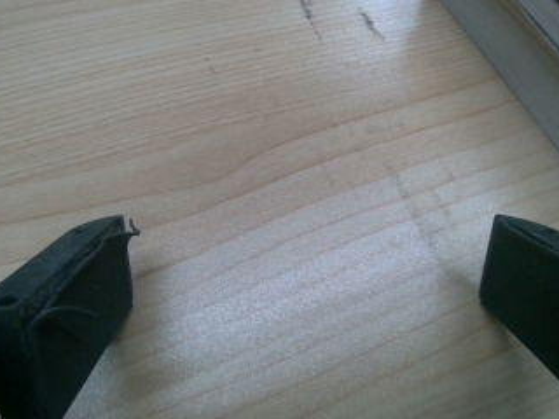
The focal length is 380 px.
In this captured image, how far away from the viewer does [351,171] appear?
0.385 ft

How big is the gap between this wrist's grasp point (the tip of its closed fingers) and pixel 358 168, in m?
0.028

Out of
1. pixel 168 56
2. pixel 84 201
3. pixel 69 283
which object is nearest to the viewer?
pixel 69 283

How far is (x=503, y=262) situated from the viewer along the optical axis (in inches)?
3.19

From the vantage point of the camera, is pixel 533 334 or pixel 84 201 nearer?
pixel 533 334

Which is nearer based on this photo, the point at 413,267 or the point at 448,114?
the point at 413,267

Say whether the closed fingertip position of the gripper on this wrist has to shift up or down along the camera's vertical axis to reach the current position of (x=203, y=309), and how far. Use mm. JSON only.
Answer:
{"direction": "down", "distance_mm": 19}

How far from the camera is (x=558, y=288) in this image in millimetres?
68

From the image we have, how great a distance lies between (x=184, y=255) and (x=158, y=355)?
27mm

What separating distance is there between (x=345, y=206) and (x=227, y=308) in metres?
0.044

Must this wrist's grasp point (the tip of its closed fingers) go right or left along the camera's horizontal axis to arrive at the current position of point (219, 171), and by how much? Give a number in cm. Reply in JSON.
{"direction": "left", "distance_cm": 2.4}

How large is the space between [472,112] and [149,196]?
10.8 cm

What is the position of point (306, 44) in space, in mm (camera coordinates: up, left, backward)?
(61, -10, -141)

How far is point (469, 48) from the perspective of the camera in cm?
14.2

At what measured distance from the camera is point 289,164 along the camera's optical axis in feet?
0.388

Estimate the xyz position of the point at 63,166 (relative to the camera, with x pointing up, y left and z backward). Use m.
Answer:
(0.014, 0.068, -0.117)

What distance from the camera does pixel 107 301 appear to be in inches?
3.05

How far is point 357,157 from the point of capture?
120 millimetres

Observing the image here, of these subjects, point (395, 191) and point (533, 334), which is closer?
point (533, 334)

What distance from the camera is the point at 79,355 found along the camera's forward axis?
68mm

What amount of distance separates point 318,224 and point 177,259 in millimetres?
41

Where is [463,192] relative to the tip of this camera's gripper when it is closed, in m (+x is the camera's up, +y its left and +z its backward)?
(0.012, -0.050, -0.001)

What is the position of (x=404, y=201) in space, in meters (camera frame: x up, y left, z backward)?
(0.002, -0.037, -0.113)

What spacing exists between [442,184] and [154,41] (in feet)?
0.376

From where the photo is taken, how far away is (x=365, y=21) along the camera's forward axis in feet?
0.484

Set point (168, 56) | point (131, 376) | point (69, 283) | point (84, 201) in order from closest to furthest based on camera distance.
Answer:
point (69, 283) → point (131, 376) → point (84, 201) → point (168, 56)

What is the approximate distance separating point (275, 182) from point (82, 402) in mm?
76
